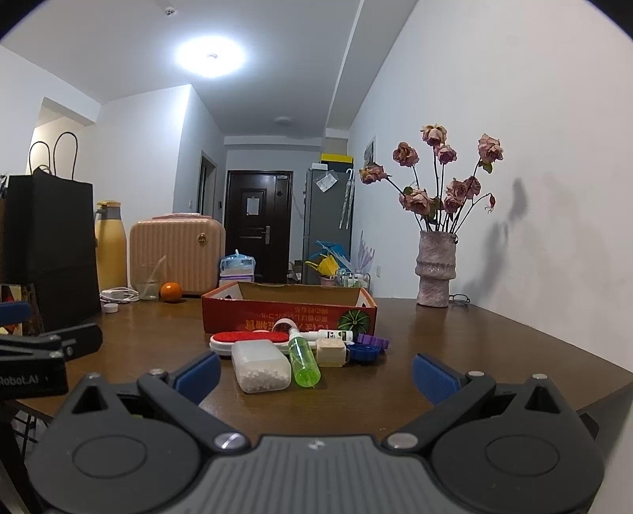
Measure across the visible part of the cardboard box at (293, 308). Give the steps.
True size ≈ 33.0 cm
Opposite edges: (202, 307), (376, 309)
Size in the image = √((376 − 202)² + (309 − 307)²) = 174 px
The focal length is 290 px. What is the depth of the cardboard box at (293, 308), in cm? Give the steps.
Distance from the camera = focal length × true size / size in the image = 290 × 33.0 / 174 = 55.0 cm
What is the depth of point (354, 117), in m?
3.340
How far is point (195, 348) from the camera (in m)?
0.460
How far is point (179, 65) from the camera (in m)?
2.156
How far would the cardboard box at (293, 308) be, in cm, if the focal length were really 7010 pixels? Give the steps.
Distance from the camera = focal length × true size / size in the image = 7010 × 33.0 / 174 = 1329.5 cm
